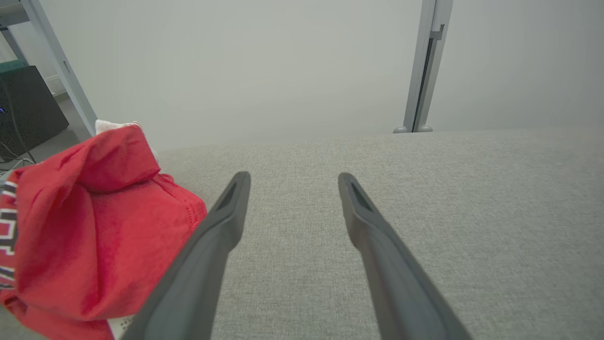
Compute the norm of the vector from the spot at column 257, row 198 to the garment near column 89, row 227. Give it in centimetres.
15.1
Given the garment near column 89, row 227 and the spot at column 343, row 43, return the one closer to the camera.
garment near column 89, row 227
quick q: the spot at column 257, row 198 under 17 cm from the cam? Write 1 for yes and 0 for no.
0
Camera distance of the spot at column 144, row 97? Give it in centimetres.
70.6
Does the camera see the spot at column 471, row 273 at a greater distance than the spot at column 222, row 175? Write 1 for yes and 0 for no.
0
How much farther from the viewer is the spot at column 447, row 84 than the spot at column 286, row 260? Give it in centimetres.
41.4
